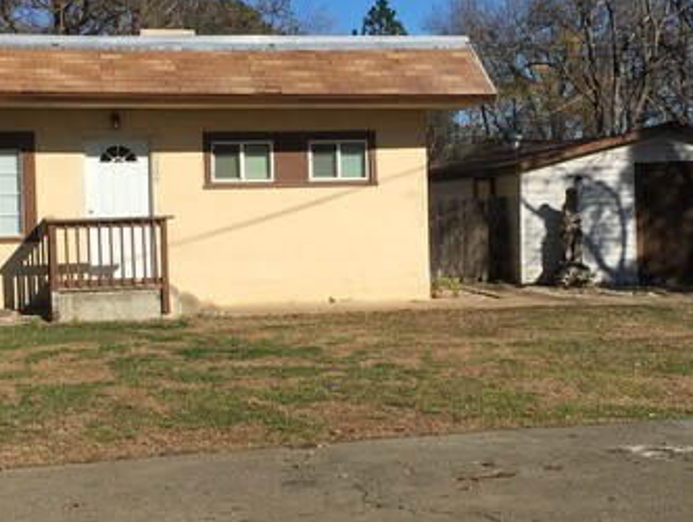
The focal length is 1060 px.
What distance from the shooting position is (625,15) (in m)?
42.7

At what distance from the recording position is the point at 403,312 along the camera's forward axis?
49.1ft

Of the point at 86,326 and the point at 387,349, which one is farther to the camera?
the point at 86,326

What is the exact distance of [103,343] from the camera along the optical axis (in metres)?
12.1

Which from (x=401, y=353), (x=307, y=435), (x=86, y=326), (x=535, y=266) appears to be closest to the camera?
(x=307, y=435)

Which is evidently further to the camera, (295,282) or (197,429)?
(295,282)

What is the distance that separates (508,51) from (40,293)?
114ft

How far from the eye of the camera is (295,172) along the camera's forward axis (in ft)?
52.6

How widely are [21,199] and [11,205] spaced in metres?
0.18

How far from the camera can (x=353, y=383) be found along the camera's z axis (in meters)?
9.59

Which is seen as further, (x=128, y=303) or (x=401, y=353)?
(x=128, y=303)

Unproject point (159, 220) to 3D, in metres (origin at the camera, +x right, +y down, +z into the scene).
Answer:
(-2.55, -0.56, 14.38)

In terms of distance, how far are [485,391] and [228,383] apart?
2.30m

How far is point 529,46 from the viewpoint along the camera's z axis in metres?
45.7

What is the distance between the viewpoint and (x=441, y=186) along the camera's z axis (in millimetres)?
24342

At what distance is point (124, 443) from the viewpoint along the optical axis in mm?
7417

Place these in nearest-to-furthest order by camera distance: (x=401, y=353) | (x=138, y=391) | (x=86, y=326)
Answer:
(x=138, y=391) < (x=401, y=353) < (x=86, y=326)

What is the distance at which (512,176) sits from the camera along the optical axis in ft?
66.0

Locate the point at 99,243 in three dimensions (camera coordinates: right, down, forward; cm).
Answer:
(-340, -25, 1446)

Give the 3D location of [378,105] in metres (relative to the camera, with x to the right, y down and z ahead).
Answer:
(0.48, -2.32, 15.71)

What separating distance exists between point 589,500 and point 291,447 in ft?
7.28

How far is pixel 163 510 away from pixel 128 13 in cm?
2529

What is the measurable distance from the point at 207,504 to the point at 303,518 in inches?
24.6
